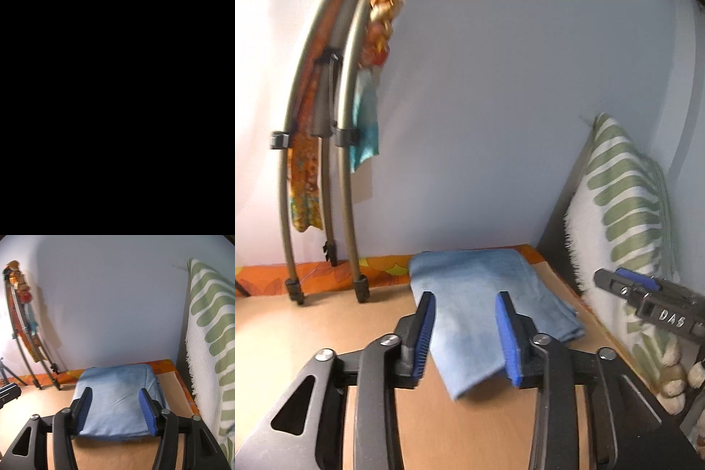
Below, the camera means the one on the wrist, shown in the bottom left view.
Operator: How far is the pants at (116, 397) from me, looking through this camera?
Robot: It's about 0.28m away.
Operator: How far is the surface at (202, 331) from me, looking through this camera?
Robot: It's about 0.24m away.
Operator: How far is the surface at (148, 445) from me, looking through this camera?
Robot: It's about 0.18m away.
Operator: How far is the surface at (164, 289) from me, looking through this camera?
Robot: It's about 0.30m away.
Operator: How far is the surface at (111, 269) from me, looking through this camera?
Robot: It's about 0.26m away.
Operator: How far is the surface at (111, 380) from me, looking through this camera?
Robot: It's about 0.33m away.
